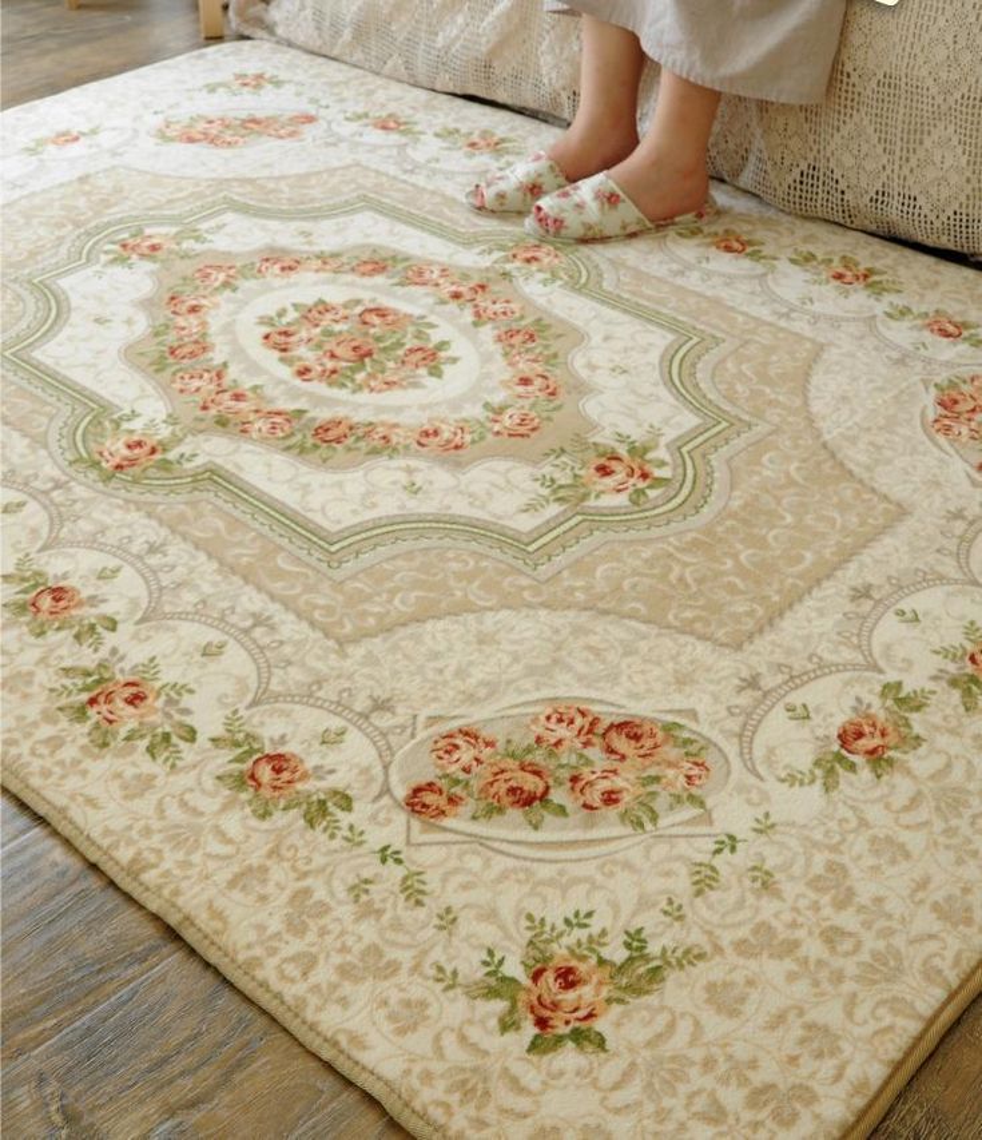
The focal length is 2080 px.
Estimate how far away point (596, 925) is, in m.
1.76
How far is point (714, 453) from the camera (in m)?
2.19
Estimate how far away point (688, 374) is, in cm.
230.3
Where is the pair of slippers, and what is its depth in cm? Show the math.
Pixel: (568, 205)
Endpoints: (469, 191), (712, 213)
Size in the image = √((712 - 469)² + (213 - 191)²) = 244 px
Physical size ≈ 30.0 cm
Distance from the camera = focal length × physical size / size in the image = 2080 × 30.0 / 244 = 255.7 cm
